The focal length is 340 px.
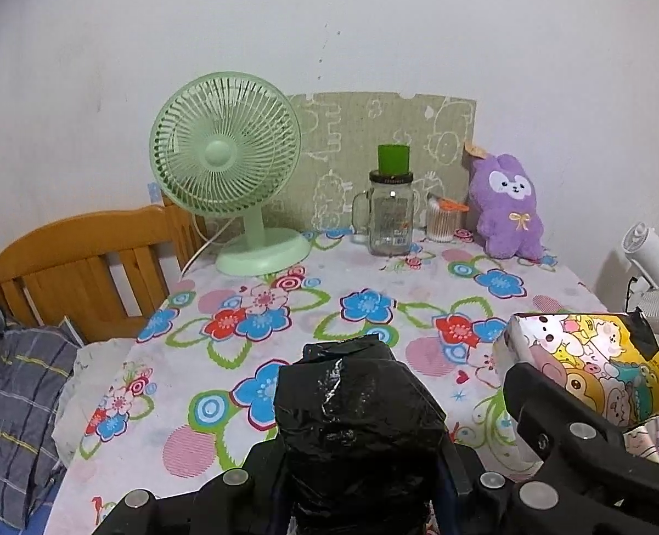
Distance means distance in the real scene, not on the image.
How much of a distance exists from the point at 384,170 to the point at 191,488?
49.4 centimetres

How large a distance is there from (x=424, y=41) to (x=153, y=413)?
2.354 ft

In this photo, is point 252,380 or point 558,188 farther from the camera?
point 558,188

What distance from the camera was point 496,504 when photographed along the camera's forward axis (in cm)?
5.1

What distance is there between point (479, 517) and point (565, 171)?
0.796 meters

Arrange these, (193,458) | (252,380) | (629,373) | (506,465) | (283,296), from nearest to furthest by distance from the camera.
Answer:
(629,373) < (506,465) < (193,458) < (252,380) < (283,296)

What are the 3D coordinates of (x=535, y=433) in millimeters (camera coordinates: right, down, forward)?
(54, 42, 68)

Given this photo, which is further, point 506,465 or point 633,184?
point 633,184

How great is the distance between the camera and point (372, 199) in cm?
53.9

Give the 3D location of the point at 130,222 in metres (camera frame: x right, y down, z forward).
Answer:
(-0.439, -0.116, 0.653)

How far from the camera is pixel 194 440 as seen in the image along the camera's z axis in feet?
0.867

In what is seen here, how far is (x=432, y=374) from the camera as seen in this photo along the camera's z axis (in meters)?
0.320

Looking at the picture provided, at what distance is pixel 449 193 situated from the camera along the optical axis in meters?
0.659

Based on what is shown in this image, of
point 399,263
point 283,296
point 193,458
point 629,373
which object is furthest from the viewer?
point 399,263

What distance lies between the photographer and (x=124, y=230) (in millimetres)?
661

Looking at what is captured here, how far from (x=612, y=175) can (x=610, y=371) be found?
2.700 ft

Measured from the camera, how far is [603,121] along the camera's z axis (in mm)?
536

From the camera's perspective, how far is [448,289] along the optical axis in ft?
1.530

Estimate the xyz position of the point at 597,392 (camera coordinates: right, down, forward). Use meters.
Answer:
(0.086, 0.037, 0.078)

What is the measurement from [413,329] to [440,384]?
9.2 centimetres

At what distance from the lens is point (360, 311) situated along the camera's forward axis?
0.428 meters

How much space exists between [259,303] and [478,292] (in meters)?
0.311

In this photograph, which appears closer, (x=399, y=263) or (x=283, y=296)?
(x=283, y=296)
